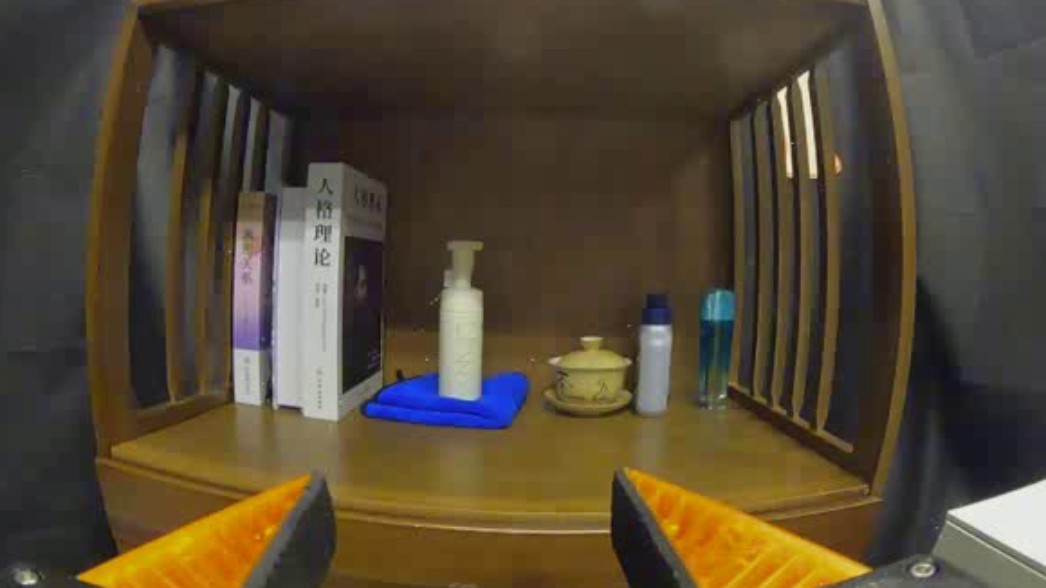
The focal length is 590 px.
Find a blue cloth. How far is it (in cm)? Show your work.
Position in the image: (410, 403)
Opposite edges: (365, 406), (525, 399)
Apparent size = sqrt((525 - 365)^2 + (406 - 399)^2) = 160 px
Real size: about 15.8 cm
Distance from the camera = focal length * real size / apparent size = 590 * 15.8 / 160 = 58.3 cm
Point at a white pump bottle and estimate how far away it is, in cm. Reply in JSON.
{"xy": [458, 303], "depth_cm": 59.4}
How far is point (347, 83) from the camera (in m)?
0.590
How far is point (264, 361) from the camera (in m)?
0.555
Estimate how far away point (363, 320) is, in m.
0.607
